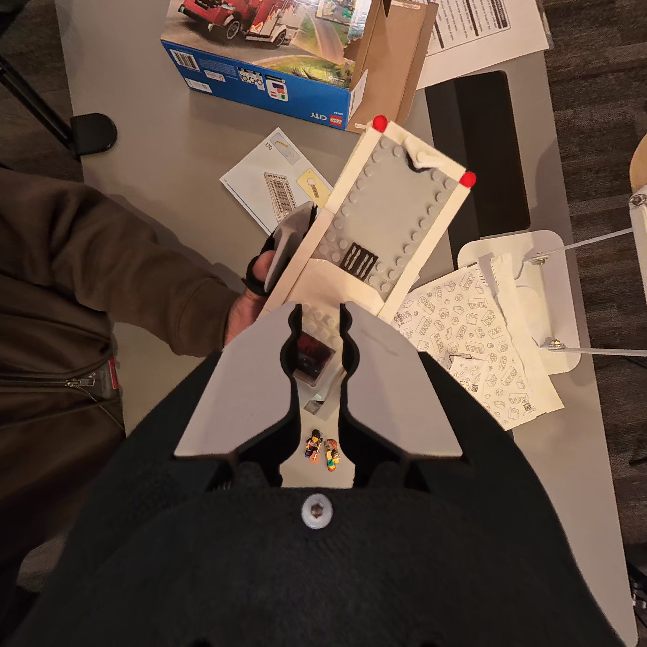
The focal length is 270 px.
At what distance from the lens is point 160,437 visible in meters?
0.066

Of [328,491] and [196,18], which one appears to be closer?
[328,491]

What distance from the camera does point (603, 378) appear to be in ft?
4.134

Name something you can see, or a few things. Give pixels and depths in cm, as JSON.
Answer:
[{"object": "grey table", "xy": [140, 122], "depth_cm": 43.8}, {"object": "blue toy box", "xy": [266, 80], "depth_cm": 37.8}, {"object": "instruction booklet", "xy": [266, 175], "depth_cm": 43.3}]

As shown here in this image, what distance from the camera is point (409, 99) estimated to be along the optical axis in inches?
16.27

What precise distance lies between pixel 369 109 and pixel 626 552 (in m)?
2.077

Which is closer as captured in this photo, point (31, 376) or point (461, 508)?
point (461, 508)

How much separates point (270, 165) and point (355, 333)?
428 millimetres

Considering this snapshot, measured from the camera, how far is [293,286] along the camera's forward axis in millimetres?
152

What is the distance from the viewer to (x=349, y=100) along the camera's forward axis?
0.377 meters

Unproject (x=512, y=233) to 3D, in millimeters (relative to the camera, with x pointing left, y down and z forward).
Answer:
(-303, -144, 436)

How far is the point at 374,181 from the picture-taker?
0.489ft

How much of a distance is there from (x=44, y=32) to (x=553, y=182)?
2233 millimetres

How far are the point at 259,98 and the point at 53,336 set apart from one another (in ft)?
1.454

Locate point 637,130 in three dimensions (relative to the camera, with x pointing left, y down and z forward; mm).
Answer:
(-1474, -906, 1275)

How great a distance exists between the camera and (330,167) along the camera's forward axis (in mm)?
436

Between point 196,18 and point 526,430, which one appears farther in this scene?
point 526,430

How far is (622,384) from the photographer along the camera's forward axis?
126.0cm
